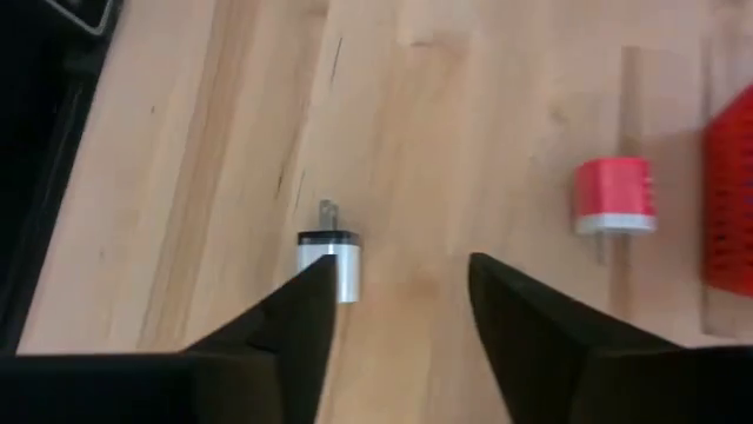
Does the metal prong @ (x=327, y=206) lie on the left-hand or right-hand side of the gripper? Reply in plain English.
From the hand's current position, the metal prong @ (x=327, y=206) is to the left.
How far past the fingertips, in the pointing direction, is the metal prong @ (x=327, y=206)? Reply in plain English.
In the pointing direction, the distance still to close between the jaws and the metal prong @ (x=327, y=206) is 109 mm.
